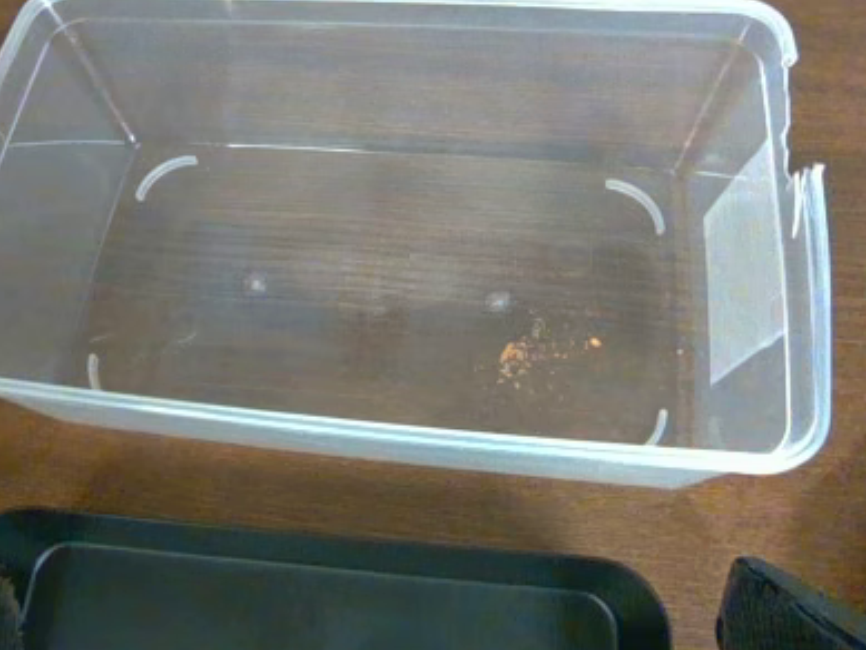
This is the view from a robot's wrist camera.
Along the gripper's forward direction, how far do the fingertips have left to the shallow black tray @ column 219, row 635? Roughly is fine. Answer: 15 cm
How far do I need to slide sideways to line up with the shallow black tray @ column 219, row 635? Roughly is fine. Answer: left: 7 cm
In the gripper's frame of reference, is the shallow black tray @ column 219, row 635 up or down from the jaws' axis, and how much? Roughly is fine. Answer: down: 17 cm
